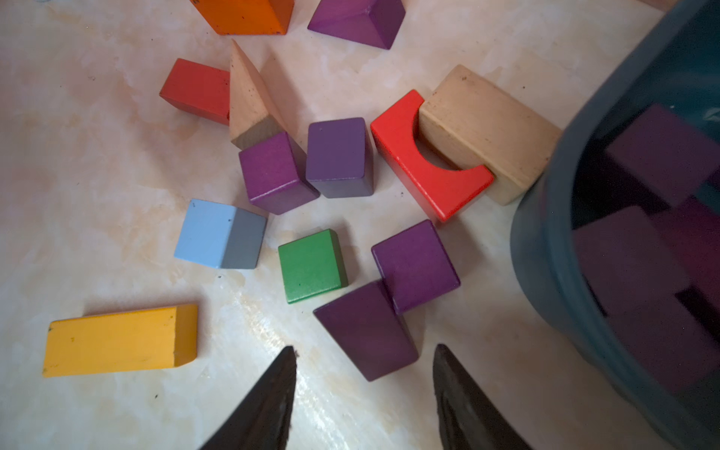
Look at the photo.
- How wide is the long purple brick @ (358, 319), for grasping purposes in meters? Return JSON.
- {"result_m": 0.029}
- Compute the depth of the long purple brick @ (358, 319) in camera coordinates. Answer in meters. Return JSON.
- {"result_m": 0.107}
